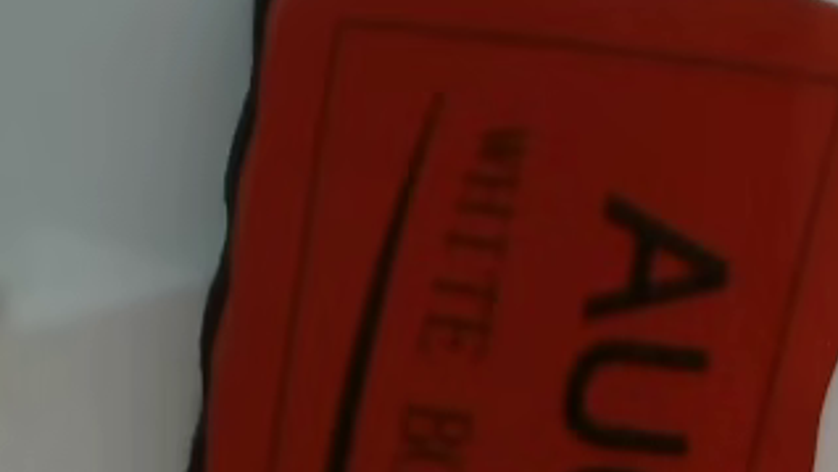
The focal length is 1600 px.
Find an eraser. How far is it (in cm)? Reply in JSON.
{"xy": [530, 407], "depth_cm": 14.2}
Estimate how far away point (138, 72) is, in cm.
14.4
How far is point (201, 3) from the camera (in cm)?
14.3
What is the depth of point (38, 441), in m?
0.153
